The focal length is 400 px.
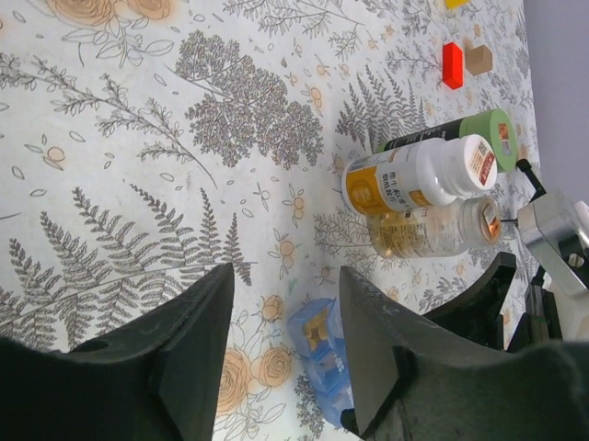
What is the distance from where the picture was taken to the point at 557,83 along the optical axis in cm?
70.3

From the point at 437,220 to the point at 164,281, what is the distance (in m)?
0.21

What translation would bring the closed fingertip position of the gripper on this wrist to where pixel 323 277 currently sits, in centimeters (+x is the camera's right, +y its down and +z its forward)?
(2.6, 2.5, 16.1)

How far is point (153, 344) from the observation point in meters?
0.07

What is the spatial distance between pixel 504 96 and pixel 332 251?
0.47 metres

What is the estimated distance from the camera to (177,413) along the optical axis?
7.7 centimetres

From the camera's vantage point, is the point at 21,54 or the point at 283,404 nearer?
the point at 21,54

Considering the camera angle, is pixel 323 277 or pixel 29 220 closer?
pixel 29 220

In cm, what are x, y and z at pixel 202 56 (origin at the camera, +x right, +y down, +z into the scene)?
(-6.0, -10.7, 25.8)

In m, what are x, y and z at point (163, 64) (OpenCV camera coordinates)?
(-0.080, -0.095, 0.240)

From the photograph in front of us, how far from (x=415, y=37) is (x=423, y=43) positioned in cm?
1.8

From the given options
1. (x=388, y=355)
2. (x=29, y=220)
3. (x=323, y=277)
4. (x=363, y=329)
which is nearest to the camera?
(x=388, y=355)

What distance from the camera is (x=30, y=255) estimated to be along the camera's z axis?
18.4 cm

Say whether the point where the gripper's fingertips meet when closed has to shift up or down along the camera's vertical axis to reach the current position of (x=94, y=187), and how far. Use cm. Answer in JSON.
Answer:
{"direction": "up", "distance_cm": 3.7}

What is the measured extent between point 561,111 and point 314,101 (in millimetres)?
595

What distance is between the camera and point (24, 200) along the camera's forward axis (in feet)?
0.60

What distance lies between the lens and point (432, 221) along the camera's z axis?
0.31 m

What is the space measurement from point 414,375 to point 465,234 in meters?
0.26

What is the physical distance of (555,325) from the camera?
200 mm

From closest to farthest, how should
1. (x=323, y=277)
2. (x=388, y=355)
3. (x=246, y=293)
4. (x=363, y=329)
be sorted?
(x=388, y=355) → (x=363, y=329) → (x=246, y=293) → (x=323, y=277)

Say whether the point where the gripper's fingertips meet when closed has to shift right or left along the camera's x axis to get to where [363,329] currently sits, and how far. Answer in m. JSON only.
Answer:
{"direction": "right", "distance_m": 0.022}

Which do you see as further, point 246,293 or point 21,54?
point 246,293

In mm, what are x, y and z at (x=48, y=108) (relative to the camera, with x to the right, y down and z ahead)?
(-123, -56, 195)

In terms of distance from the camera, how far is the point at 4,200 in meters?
0.18

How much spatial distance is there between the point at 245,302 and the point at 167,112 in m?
0.13

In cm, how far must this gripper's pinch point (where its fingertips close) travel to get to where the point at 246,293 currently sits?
11.9

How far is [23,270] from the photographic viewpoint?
0.18 m
